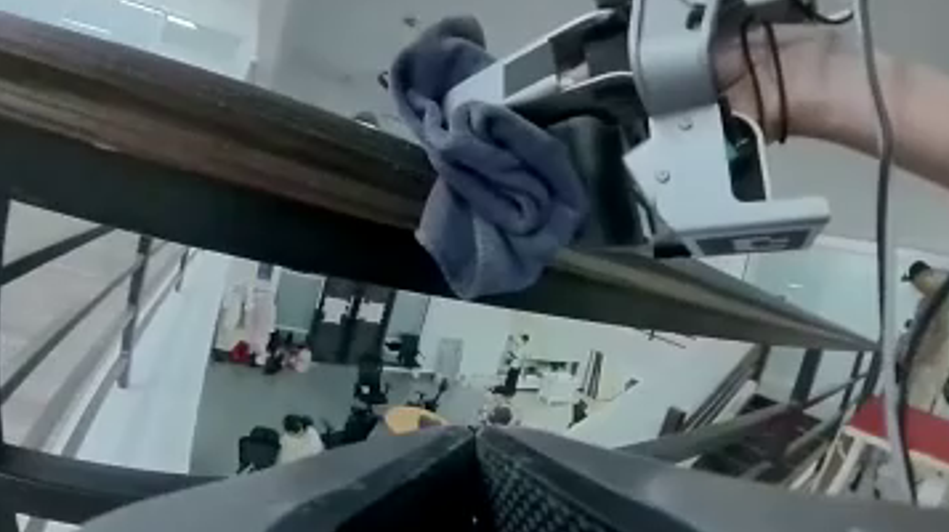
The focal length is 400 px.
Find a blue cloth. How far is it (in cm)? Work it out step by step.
Location: (506, 206)
Edges: (398, 59), (544, 269)
Size in the image = √((544 − 398)² + (269 − 59)²) = 256 px
Physical size ≈ 13.8 cm
Distance = focal length × physical size / size in the image = 400 × 13.8 / 256 = 21.6 cm
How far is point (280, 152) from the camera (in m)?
0.184
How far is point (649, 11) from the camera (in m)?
0.148
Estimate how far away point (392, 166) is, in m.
0.210
